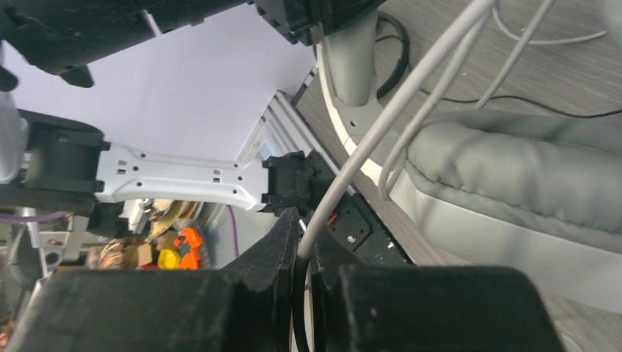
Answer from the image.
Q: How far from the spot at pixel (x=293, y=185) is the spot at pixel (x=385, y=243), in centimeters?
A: Estimated: 15.3 cm.
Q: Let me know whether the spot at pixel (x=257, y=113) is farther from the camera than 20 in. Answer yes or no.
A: yes
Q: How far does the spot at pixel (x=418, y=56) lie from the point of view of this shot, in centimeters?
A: About 46.1 cm.
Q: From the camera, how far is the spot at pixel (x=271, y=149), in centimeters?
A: Looks like 70.2 cm.
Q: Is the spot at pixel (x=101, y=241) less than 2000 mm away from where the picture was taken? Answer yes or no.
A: no
